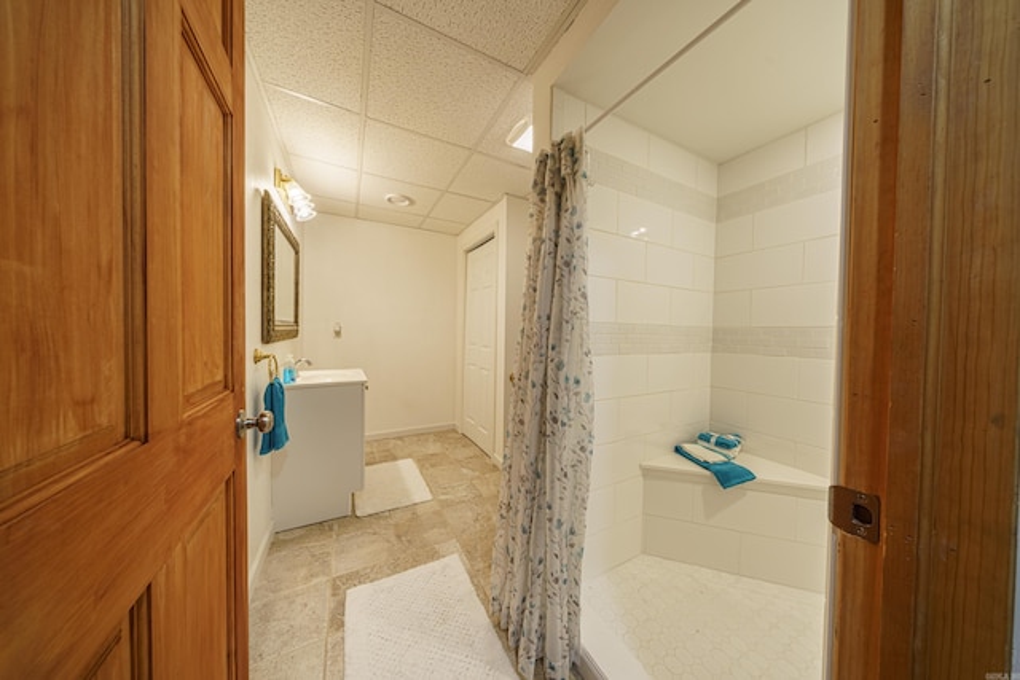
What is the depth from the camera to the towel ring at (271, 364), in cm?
163.6
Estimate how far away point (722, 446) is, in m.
1.678
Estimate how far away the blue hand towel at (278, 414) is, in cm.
146.0
